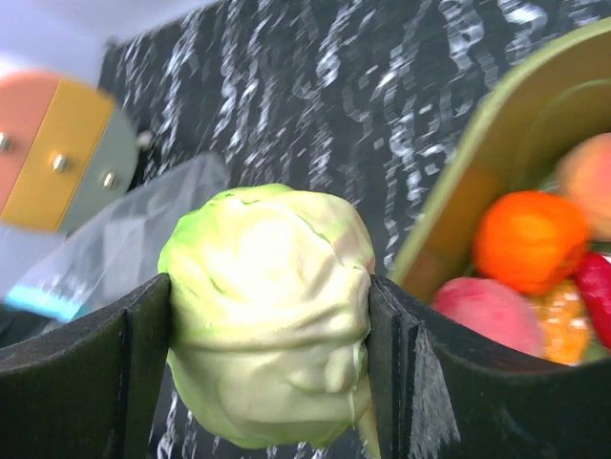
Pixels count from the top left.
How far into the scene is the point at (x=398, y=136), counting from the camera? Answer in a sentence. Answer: It's 44.8 cm away.
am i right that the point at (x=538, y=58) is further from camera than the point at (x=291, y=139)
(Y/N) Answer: N.
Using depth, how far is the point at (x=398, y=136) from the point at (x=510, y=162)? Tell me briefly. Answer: Close to 17.6 cm.
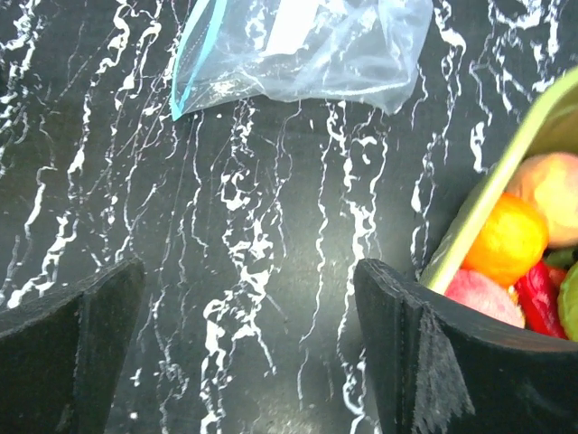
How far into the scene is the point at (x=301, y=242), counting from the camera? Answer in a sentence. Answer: It's 38.9 cm away.
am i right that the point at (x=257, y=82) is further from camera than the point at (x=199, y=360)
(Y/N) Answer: Y.
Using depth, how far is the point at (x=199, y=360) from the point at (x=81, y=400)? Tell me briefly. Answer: Close to 29.0 cm.
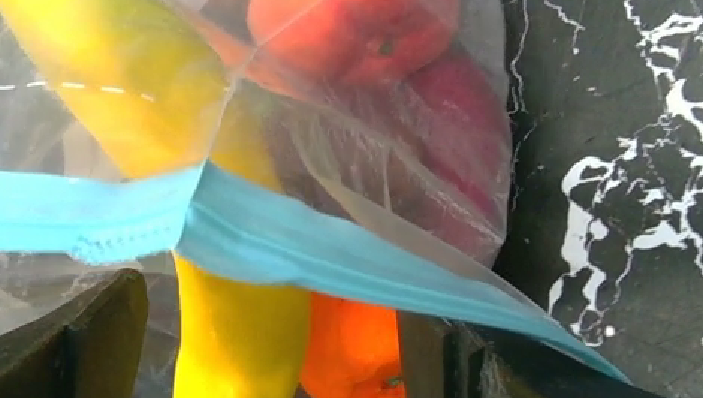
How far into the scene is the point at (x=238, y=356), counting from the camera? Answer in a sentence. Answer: It's 16.8 cm away.
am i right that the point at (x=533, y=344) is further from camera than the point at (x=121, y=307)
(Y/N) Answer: N.
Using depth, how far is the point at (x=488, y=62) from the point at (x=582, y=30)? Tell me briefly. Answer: Close to 4.1 cm.
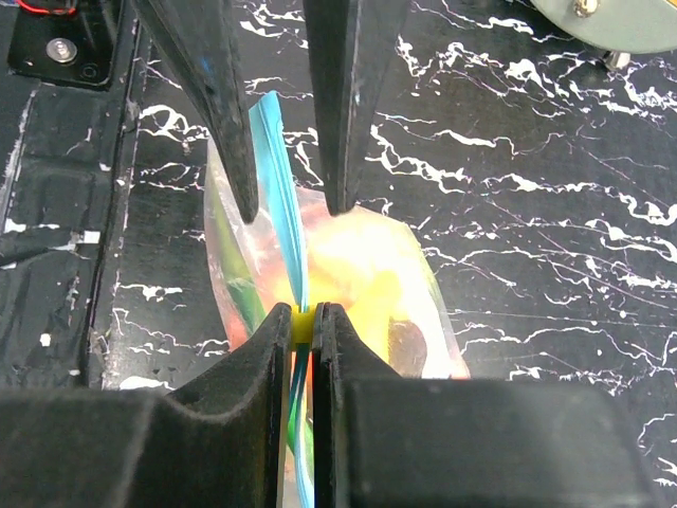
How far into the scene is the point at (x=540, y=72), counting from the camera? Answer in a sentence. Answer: It's 47.4 cm away.
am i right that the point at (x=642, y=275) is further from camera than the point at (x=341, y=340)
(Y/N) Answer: Y.
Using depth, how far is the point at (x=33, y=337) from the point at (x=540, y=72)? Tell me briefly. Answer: Close to 50.8 cm.
